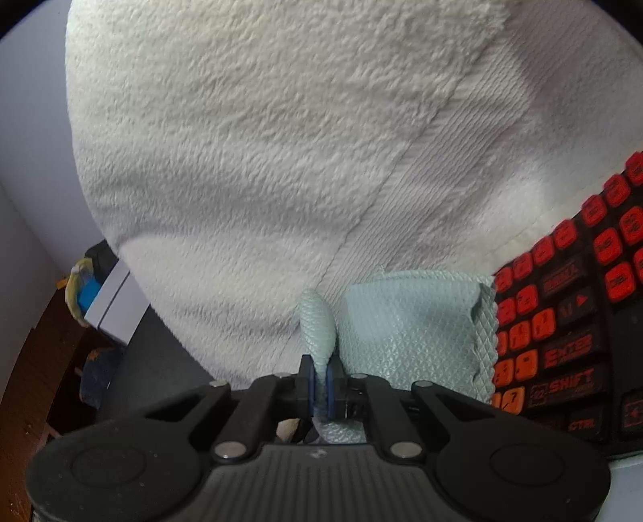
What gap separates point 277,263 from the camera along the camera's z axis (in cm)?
27.4

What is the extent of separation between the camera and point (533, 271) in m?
0.14

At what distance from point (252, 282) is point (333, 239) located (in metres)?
0.10

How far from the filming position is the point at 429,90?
0.13 meters

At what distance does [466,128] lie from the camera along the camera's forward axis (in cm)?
13.9

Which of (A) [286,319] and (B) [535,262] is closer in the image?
(B) [535,262]

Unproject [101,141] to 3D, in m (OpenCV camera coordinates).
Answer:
(-0.195, -0.133, 0.188)

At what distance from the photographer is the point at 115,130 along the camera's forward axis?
180 mm

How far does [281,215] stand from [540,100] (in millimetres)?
206

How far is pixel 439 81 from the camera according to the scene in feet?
0.39

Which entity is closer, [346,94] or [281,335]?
[346,94]

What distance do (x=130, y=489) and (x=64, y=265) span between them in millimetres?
2337

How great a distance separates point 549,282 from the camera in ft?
0.41

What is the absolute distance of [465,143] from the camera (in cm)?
14.7

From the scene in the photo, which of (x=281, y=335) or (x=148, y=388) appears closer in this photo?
(x=281, y=335)

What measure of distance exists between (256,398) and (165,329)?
19.00 inches

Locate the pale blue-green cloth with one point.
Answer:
(418, 341)

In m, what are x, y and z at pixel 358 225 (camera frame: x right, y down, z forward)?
(0.030, -0.049, 0.218)
